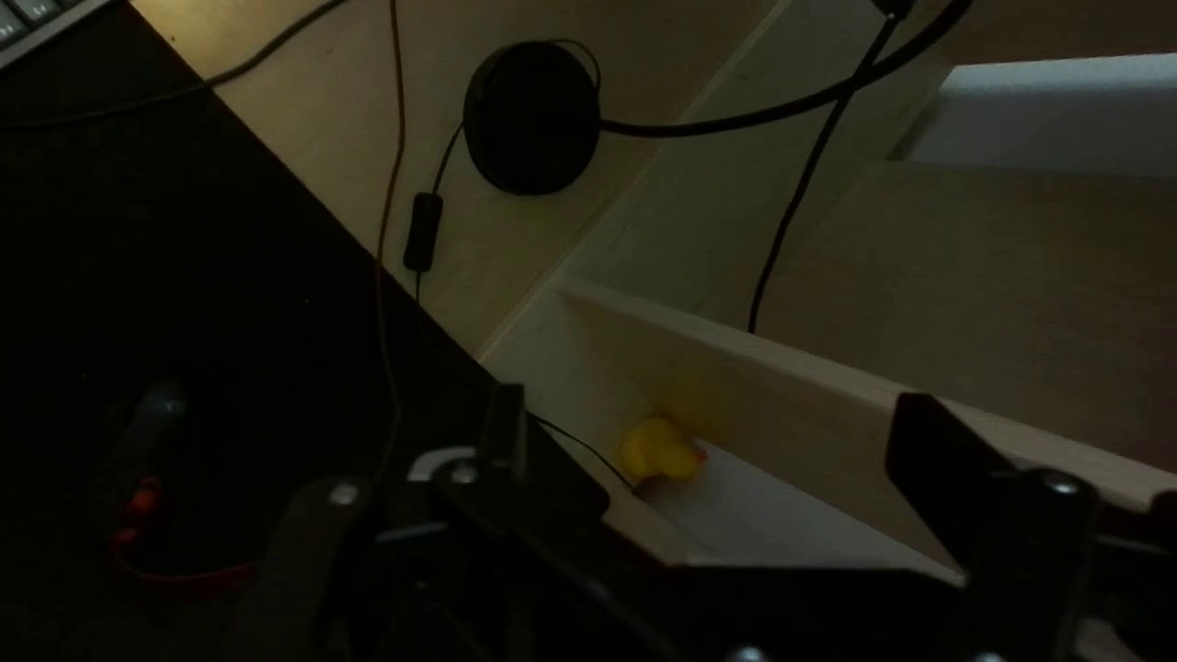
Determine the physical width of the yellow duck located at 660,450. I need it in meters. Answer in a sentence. The real width of the yellow duck located at 660,450 is roughly 0.071 m.
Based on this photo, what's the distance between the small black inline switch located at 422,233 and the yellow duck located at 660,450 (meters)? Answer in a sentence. Taking depth into account, the small black inline switch located at 422,233 and the yellow duck located at 660,450 are 0.316 m apart.
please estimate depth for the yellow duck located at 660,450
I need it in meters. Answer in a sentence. Along the camera's viewing axis, the yellow duck located at 660,450 is 0.670 m out.
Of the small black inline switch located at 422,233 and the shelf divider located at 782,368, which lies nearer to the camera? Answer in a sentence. Of the shelf divider located at 782,368 and the small black inline switch located at 422,233, the one nearer the lens is the shelf divider.
